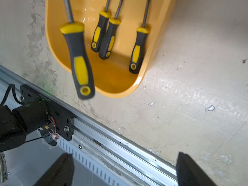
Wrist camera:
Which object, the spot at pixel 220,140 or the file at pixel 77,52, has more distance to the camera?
The spot at pixel 220,140.
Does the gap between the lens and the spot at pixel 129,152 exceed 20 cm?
Yes.
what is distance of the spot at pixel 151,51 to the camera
15.6 cm.
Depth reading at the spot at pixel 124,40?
23.3 cm.
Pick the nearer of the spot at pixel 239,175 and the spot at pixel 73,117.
The spot at pixel 239,175.
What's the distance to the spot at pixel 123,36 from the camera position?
23.2 cm.
